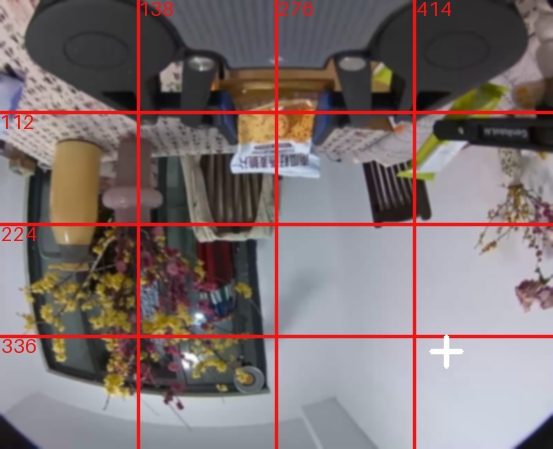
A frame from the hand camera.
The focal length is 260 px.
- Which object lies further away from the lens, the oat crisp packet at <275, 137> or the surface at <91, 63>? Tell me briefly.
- The more distant is the oat crisp packet at <275, 137>.
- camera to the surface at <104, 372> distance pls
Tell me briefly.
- Close to 164.4 cm.
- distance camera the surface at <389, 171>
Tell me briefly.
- Maybe 115.0 cm.
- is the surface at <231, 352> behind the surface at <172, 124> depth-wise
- Yep.
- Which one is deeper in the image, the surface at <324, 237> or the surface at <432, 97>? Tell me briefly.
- Looks like the surface at <324, 237>.
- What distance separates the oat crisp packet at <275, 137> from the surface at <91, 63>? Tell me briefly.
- About 10.5 cm.
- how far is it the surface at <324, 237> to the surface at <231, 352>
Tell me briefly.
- 123.1 cm or so.
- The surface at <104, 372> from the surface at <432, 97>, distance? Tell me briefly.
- Approximately 288.9 cm.
